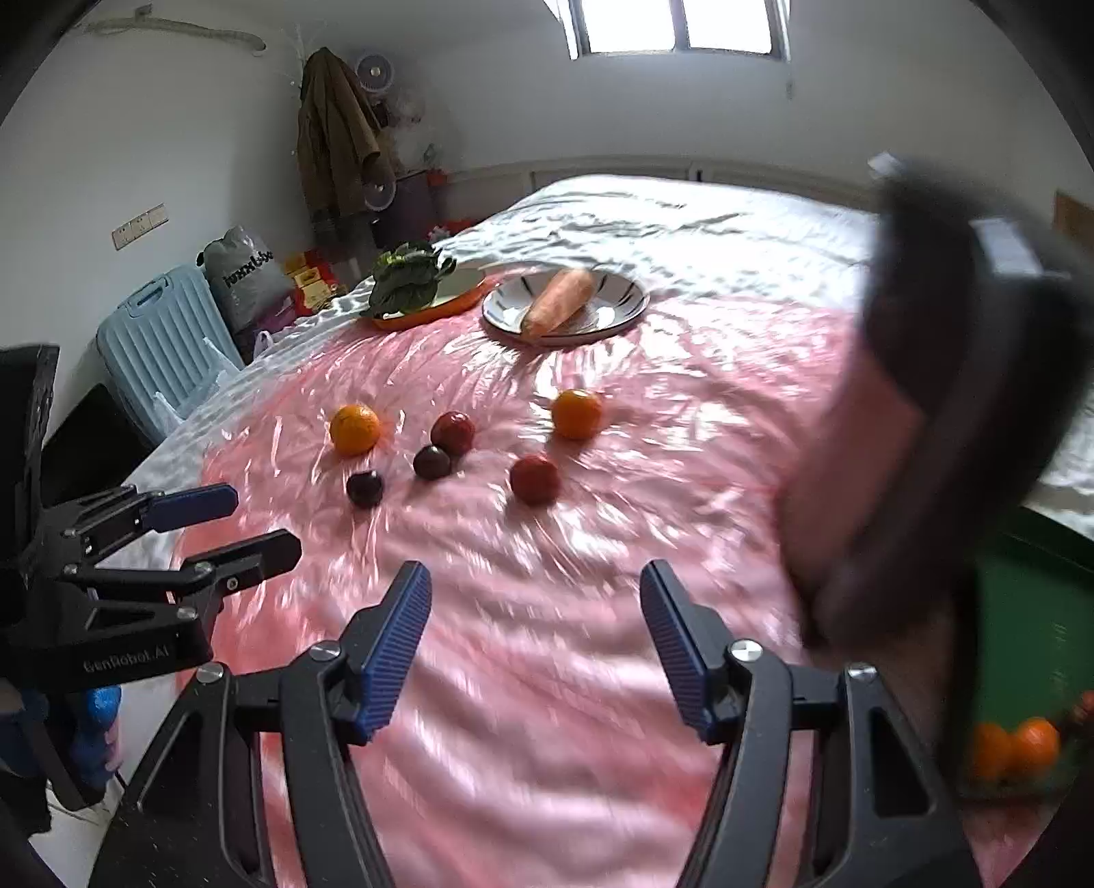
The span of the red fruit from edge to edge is 34 mm.
